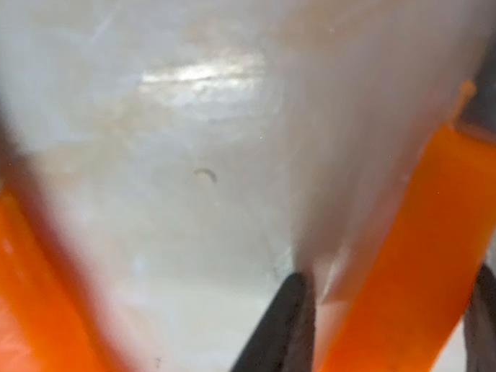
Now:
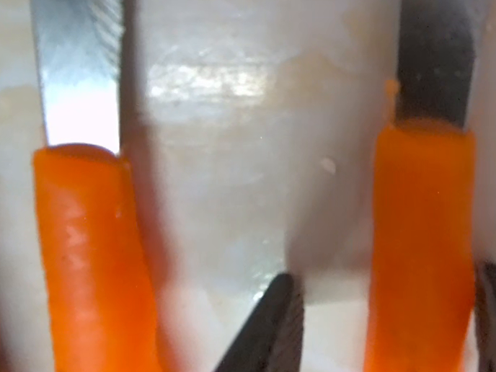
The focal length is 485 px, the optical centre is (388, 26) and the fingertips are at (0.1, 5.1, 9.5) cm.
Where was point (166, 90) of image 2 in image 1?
[34, 120]
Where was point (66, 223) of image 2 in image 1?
out of view
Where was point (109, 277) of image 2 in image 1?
[19, 306]
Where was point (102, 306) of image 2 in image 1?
[20, 333]
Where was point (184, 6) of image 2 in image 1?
[25, 38]
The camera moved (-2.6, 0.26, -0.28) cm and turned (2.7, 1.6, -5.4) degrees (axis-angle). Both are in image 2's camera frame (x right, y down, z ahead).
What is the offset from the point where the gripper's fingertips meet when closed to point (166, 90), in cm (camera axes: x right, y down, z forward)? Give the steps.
In image 1: (34, 120)
Lens distortion: small
Without the rotation = (34, 120) rotated by (-2.7, -1.6, 5.4) degrees = (1, 111)
Parallax in x = 1 − 166 = -165 px
Pixels from centre = 1 − 388 = -387 px
Depth = (focal length × move right − pixels from centre × move ahead) ÷ parallax = (485 × (-2.6) − (-387) × (-0.28)) ÷ (-165) = (-1261 − 108.36) ÷ (-165) = -1369.36 ÷ (-165) = 8.3 cm
Right of the camera = (x − centre x) × depth ÷ focal length = (166 − 388) × 8.3 ÷ 485 = -3.8 cm
Down from the camera = (y − centre y) × depth ÷ focal length = (90 − 26) × 8.3 ÷ 485 = 1.1 cm
From the fingertips = (right, down, depth) − fingertips = (-3.8, 1.1, 8.3) − (0.1, 5.1, 9.5) = (-3.9, -4.0, -1.2) cm
Between the fingers? no
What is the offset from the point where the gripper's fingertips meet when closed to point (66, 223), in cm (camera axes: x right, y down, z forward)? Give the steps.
In image 1: out of view, so can't triangulate
Depth ≈ 8.1 cm
Right of the camera ≈ -5.4 cm
Down from the camera ≈ 3.1 cm
From the fingertips = (right, down, depth) − fingertips = (-5.4, 3.1, 8.1) − (0.1, 5.1, 9.5) = (-5.5, -2.0, -1.4) cm
Between the fingers? no
